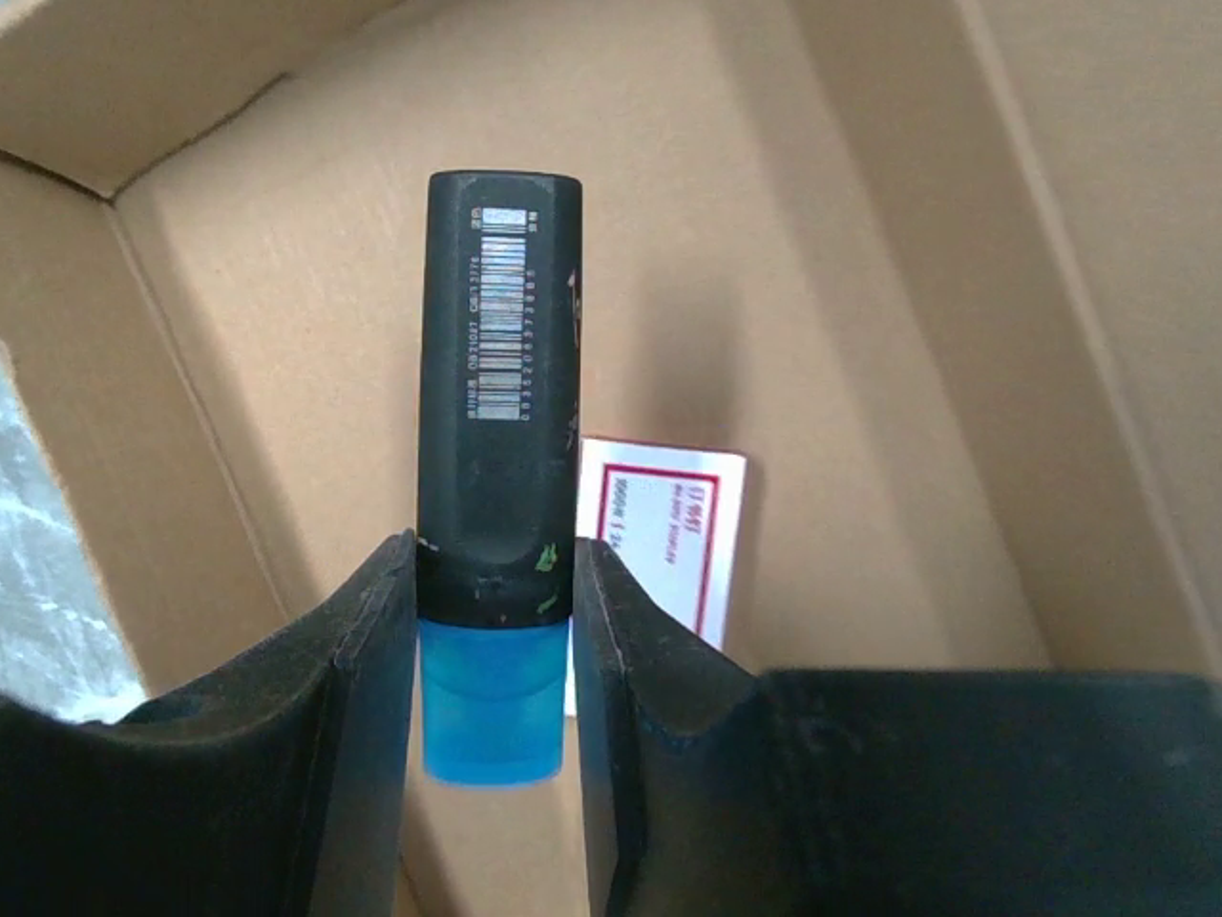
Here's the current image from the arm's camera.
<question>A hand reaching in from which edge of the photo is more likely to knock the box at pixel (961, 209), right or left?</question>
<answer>Right</answer>
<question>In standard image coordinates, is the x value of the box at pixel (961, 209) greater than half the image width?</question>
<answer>Yes</answer>
